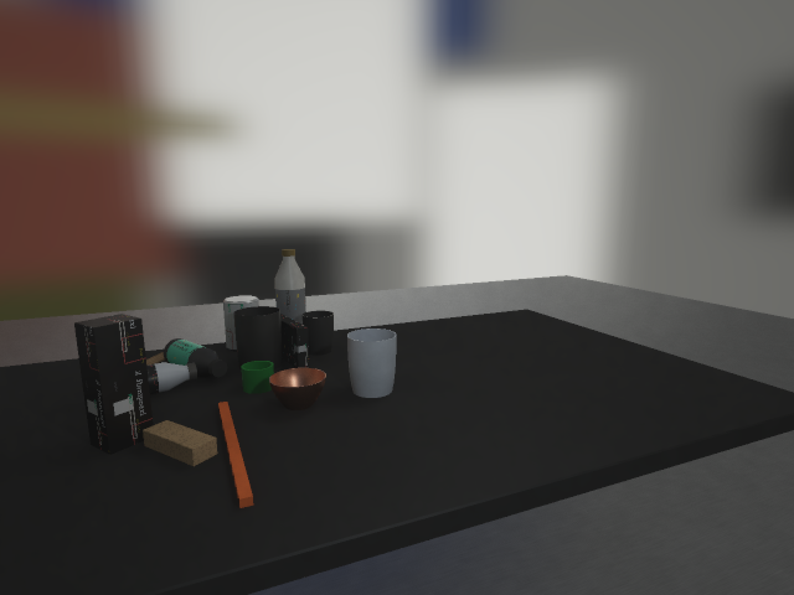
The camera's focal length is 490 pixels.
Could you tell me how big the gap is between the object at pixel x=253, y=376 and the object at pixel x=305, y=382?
about 40 millimetres

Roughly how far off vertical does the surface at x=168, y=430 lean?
about 89 degrees

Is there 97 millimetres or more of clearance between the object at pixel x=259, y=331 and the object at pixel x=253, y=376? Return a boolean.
false

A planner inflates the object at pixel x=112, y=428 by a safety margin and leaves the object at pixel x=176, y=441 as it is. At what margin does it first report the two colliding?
about 14 millimetres

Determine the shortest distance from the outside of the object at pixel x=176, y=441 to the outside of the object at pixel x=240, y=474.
about 13 millimetres

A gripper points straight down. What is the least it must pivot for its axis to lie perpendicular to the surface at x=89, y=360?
about 90 degrees

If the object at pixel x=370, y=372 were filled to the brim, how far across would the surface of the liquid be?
about 79 millimetres

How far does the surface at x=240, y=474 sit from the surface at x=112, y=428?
about 197 millimetres

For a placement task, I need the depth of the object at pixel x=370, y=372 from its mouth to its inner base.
about 92 millimetres

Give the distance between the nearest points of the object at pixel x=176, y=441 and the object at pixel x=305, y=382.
about 129 millimetres

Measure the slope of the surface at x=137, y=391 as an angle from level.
about 90 degrees

